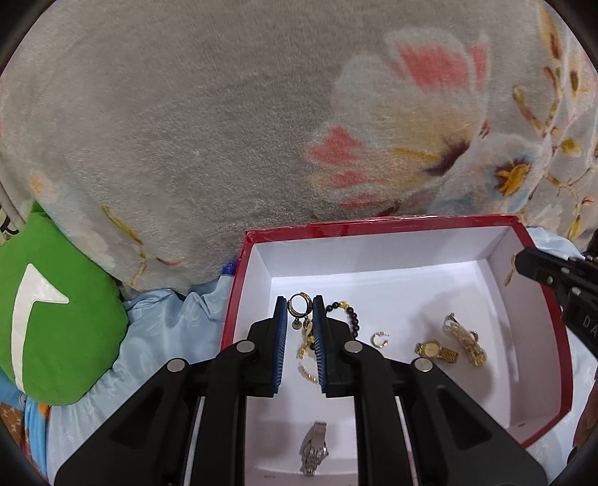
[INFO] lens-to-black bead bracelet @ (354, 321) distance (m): 0.23
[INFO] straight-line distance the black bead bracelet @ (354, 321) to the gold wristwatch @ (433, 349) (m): 0.09
